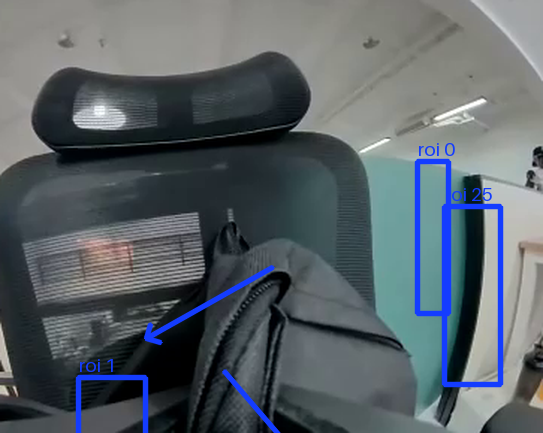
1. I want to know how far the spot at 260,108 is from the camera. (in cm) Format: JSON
{"answer_cm": 30.8}
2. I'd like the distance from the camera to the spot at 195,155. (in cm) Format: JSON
{"answer_cm": 27.8}
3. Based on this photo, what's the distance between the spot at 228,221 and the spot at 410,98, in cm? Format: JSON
{"answer_cm": 511.9}
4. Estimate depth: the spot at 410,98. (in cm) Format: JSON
{"answer_cm": 396.5}
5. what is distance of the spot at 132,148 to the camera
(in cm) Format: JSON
{"answer_cm": 25.6}
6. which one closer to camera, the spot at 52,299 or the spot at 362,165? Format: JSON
{"answer": "spot at 52,299"}
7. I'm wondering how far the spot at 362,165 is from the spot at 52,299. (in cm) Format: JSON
{"answer_cm": 43.8}
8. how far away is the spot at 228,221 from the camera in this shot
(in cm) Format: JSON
{"answer_cm": 26.0}
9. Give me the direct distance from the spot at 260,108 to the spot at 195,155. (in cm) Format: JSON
{"answer_cm": 11.2}
